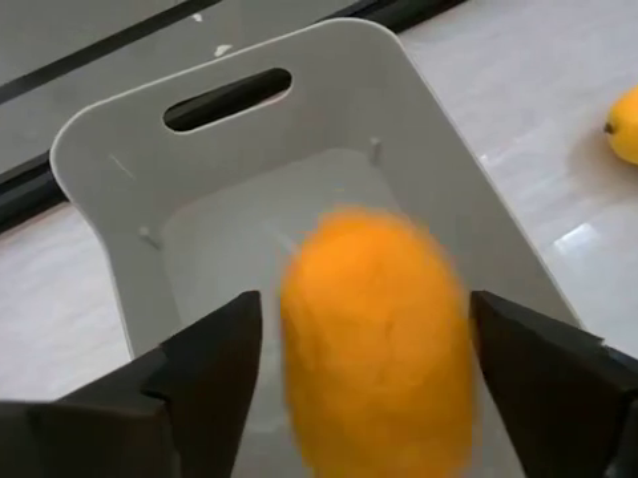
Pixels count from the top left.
The end effector reaches the orange fruit at (379, 341) with its fingertips after moving 0.3 cm to the right, 0.4 cm down and 0.5 cm back.
